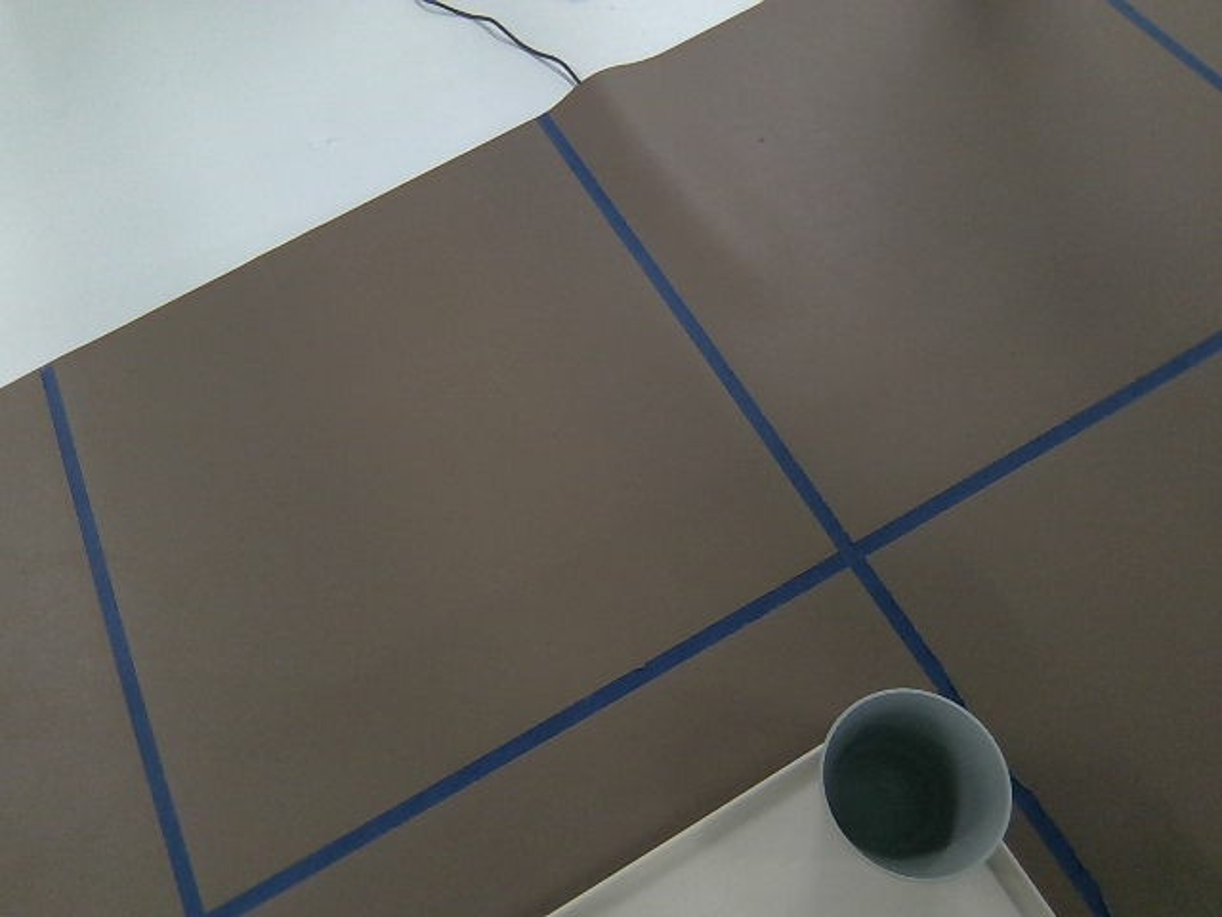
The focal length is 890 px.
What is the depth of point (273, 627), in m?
0.524
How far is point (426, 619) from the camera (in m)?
0.513
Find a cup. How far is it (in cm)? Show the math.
Pixel: (913, 778)
Edge pixels: (916, 690), (916, 877)
Apparent span = 877 − 690 = 187 px
Real span ≈ 8.4 cm
Distance = focal length × real span ÷ apparent span = 890 × 8.4 ÷ 187 = 40.0 cm
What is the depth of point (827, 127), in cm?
62.1
